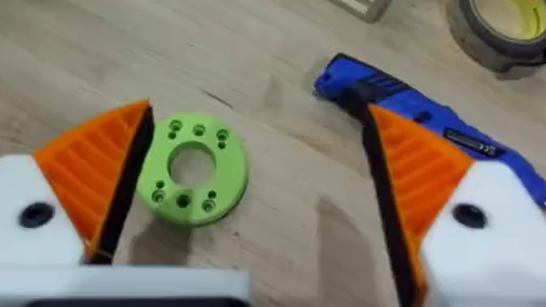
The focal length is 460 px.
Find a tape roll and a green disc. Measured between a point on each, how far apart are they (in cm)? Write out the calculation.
Tape roll: pixel (520, 43), depth ≈ 43.2 cm
Green disc: pixel (193, 206), depth ≈ 34.2 cm
Offset in the image plane ≈ 32.5 cm
Depth offset = 43.2 − 34.2 = 9.0 cm
Distance = √(offset in the image plane² + depth offset²) = √(32.5² + 9.0²) = 33.7 cm
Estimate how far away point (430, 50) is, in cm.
44.9
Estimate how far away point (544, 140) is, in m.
0.42
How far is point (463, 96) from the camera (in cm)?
43.2
